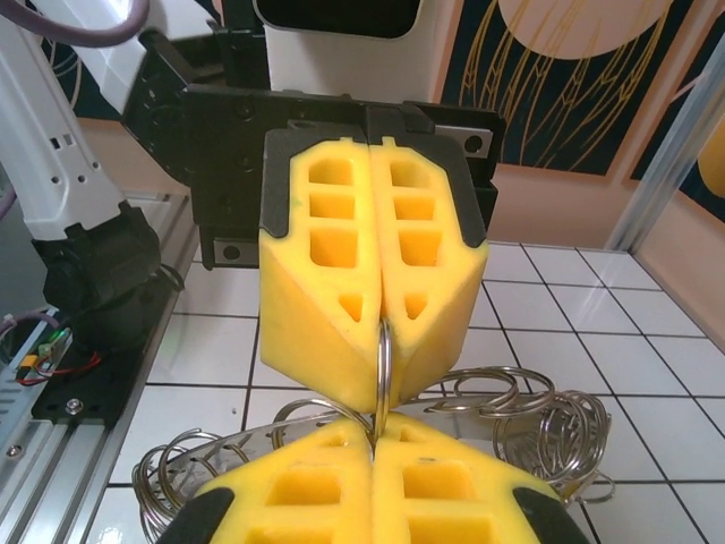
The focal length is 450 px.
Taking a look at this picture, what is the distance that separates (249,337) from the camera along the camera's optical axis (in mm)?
493

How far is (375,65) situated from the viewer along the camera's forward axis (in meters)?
0.134

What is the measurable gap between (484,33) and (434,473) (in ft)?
2.164

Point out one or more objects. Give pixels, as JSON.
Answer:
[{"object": "grey keyring", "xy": [385, 360]}]

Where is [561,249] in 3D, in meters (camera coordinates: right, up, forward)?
(0.331, 0.045, 0.742)

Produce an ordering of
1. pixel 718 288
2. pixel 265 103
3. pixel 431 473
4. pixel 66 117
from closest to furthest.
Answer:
pixel 431 473 → pixel 265 103 → pixel 66 117 → pixel 718 288

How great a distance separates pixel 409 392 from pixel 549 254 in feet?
2.322

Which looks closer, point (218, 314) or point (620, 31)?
point (218, 314)

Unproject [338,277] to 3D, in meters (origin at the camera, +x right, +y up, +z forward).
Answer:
(-0.005, 0.000, 0.087)

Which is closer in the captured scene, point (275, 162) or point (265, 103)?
point (275, 162)

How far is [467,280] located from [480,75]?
0.630 metres

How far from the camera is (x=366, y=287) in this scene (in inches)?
3.41

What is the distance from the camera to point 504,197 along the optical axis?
75.2 centimetres

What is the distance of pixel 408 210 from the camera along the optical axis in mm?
105

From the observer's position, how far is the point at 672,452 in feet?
1.470

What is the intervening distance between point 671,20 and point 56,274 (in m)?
0.795

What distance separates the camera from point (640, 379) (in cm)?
52.6

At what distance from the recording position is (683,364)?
1.827 feet
